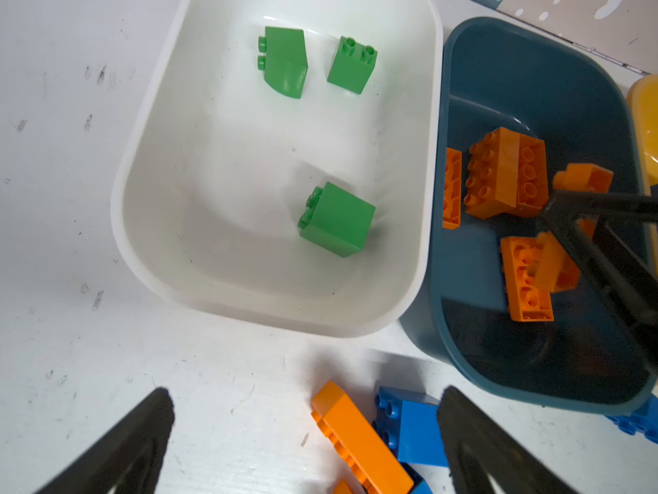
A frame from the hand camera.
1. What's the depth to the white tub located at (150,129)? (in centimetres) Reply in plain English.
The white tub located at (150,129) sits about 13.3 centimetres away.
2. What's the distance to the desk located at (17,341) from the camera position? (in centimetres) Reply in plain English.
Depth: 14.8 centimetres.
3. closer one? the point at (85,55) / the point at (103,430)
Reply in plain English.
The closer one is the point at (103,430).
4. Distance from camera: which is greater, the point at (565,436) or the point at (283,417)? Reply in plain English.
The point at (565,436), I'd say.
5. What's the z-distance of the point at (5,448) from the camera? (in centimetres) Reply in plain English.
Roughly 13.9 centimetres.
6. Depth reading at the point at (438,440)? (in centimetres) Reply in plain English.
I'd say 18.0 centimetres.
7. How far is the desk located at (17,341) to the white tub located at (150,129)? (in centimetres) Reply in plain English.
Around 14.4 centimetres.
